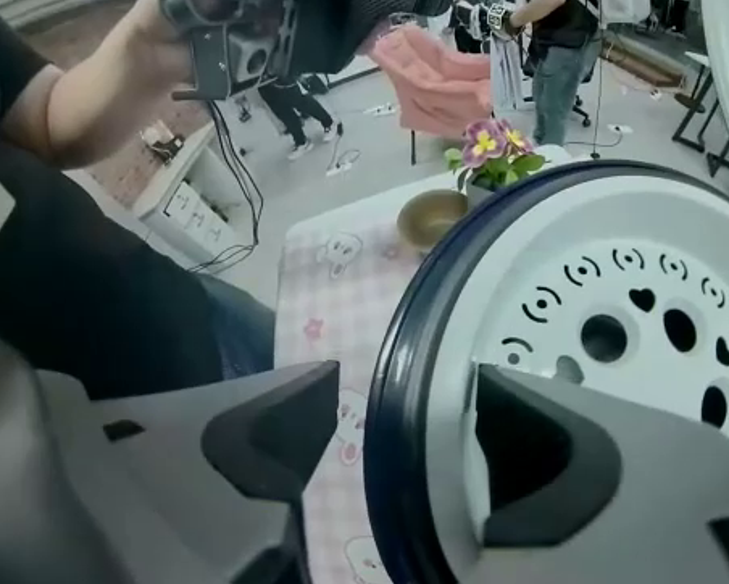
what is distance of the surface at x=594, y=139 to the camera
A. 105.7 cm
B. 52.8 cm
A

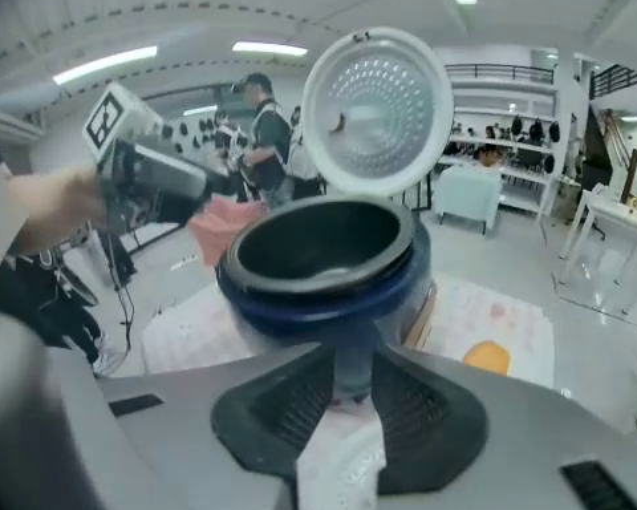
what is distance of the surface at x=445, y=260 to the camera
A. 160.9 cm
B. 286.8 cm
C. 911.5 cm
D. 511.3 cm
A

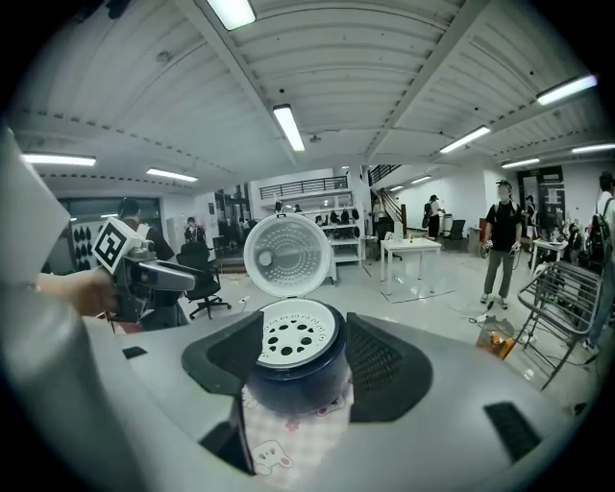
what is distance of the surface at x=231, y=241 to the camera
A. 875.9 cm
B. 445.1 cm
B

